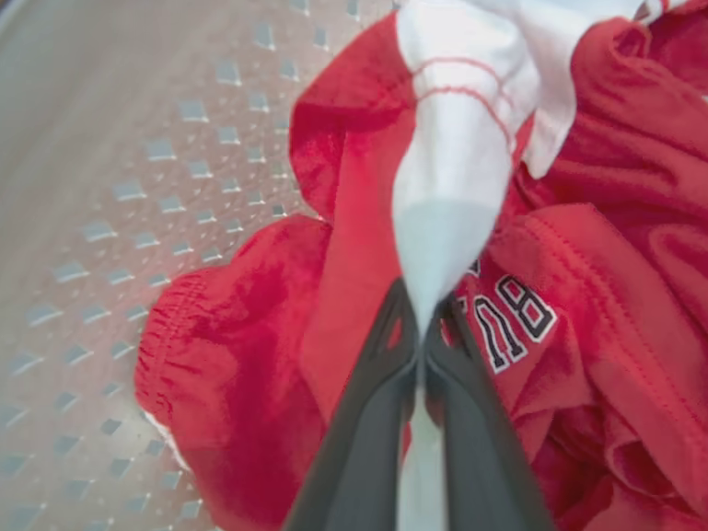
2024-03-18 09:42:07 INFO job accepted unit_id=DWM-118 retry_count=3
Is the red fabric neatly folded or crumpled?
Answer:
Crumpled
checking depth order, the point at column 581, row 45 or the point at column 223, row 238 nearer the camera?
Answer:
the point at column 581, row 45
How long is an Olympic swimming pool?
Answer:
50 metres
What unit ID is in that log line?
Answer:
DWM-118
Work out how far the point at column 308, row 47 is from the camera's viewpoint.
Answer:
~121 millimetres
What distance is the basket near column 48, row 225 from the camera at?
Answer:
~102 millimetres
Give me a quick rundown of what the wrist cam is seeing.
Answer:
A dark two-fingered gripper is pinching a white part of some red and white fabric. More crumpled red fabric lies around it, with some outlined lettering on it. Behind it is a pale grey surface with rows of small diamond-shaped holes or marks.
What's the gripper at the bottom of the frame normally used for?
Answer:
It's used to grasp and hold objects so they can be picked up and moved.
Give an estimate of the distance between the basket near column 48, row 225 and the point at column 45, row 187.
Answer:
~10 millimetres
